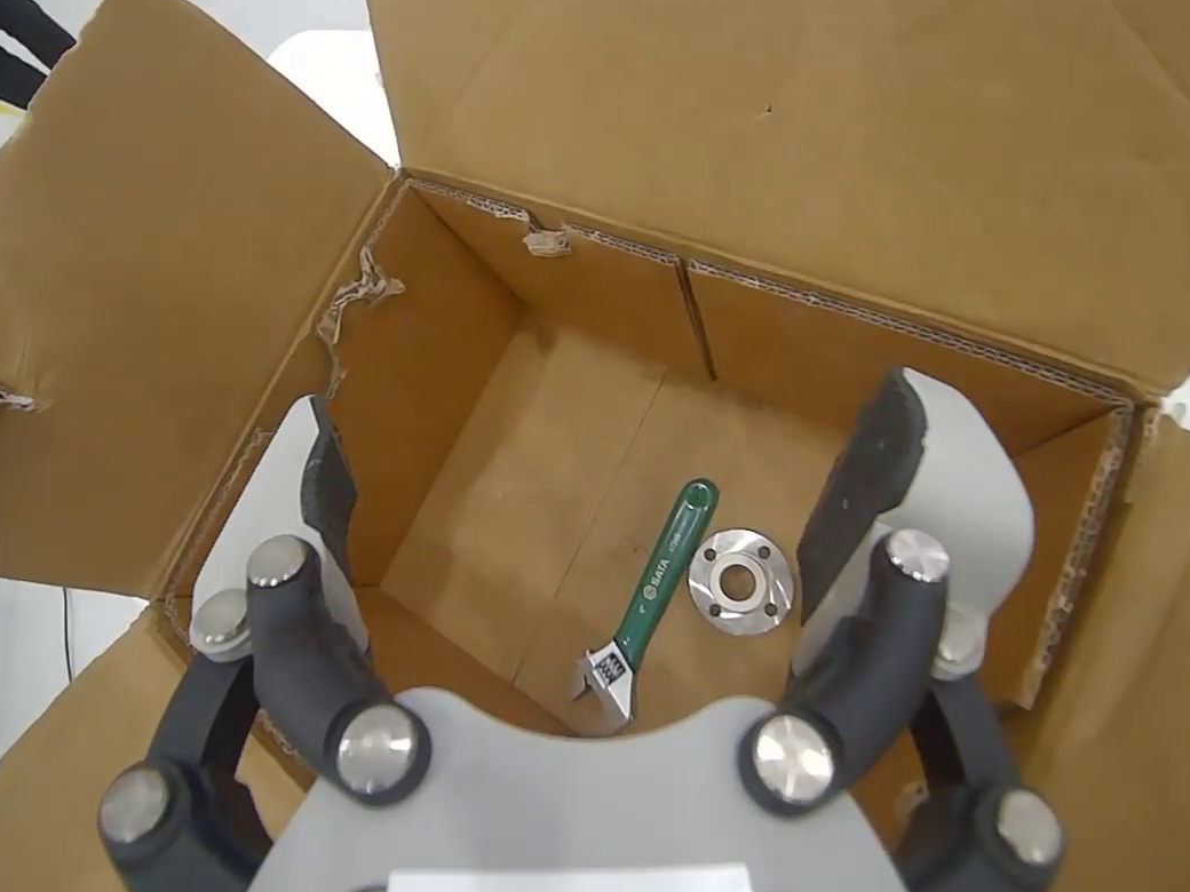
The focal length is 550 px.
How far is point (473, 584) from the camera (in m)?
0.359
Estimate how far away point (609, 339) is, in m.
0.364
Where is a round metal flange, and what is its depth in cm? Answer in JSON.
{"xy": [740, 583], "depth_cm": 30.0}
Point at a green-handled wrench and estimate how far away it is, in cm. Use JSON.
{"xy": [657, 583], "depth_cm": 31.5}
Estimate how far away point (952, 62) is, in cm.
13.3
